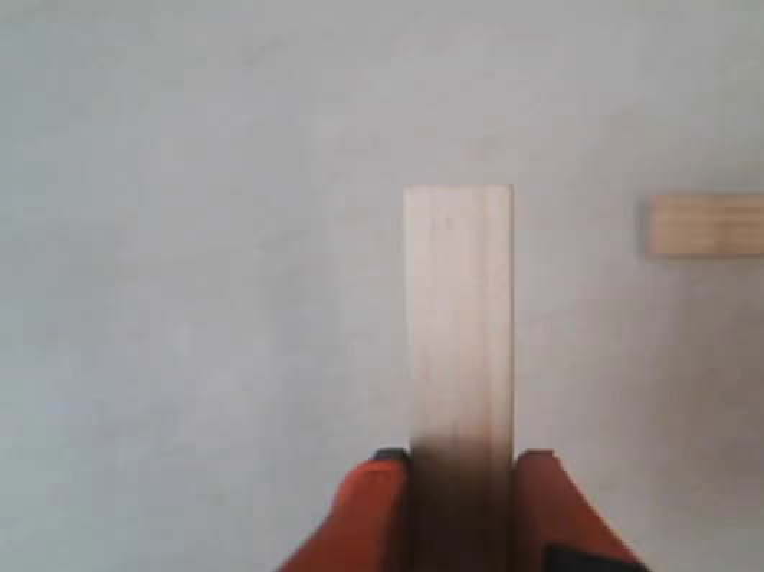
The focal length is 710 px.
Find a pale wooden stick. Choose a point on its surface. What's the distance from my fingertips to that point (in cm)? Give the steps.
Where the fingertips would meet: at (467, 502), depth ≈ 12.0 cm
Pale wooden stick: at (458, 226), depth ≈ 10.3 cm
Forward = object depth − fingertip depth = 10.3 − 12.0 = -1.7 cm
Right of the fingertips ≈ -0.2 cm
Down from the fingertips ≈ -4.5 cm
Distance = √(forward² + right² + down²) = √((-1.7)² + (-0.2)² + (-4.5)²) = 4.8 cm
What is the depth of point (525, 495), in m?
0.098
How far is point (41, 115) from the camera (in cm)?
19.3
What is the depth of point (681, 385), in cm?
21.8
